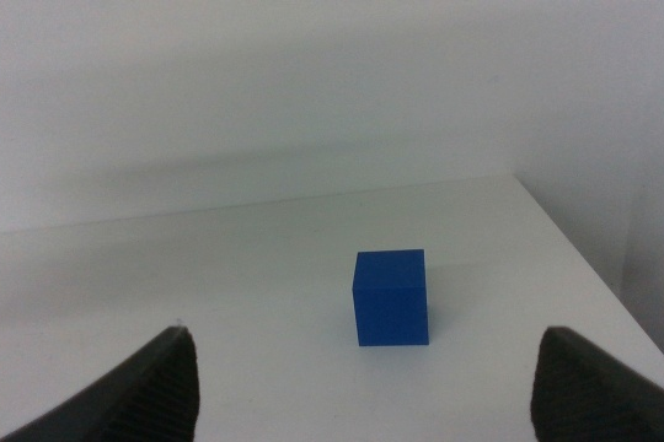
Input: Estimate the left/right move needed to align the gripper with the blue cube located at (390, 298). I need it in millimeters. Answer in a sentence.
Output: Seen from the wrist camera, the blue cube located at (390, 298) is offset from the fingertips by 31 millimeters to the right.
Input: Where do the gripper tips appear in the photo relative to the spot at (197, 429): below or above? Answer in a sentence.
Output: In the photo, the gripper tips are above the spot at (197, 429).
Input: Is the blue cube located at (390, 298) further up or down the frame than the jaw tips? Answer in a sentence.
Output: The blue cube located at (390, 298) is further up in the frame.
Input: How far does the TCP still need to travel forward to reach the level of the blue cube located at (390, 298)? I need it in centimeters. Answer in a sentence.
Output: Only counting the approach direction, the blue cube located at (390, 298) is forward of the fingertip plane by 23.0 centimeters.
